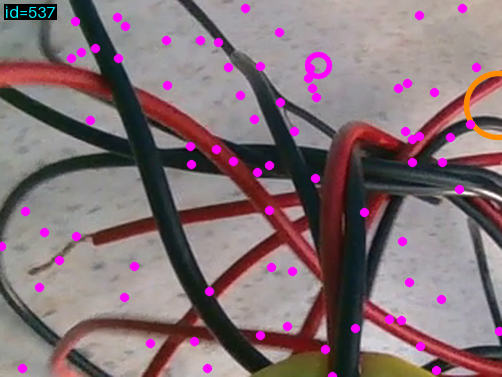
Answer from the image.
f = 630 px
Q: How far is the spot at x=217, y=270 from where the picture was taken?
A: 23.2cm
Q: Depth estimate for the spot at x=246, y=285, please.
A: 23.8cm
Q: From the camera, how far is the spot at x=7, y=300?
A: 18.5cm
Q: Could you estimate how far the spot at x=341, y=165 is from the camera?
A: 9.2cm
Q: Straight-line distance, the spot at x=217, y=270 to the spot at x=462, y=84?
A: 22.6cm
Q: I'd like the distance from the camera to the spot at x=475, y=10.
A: 41.1cm
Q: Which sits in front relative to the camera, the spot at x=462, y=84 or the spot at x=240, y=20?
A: The spot at x=240, y=20
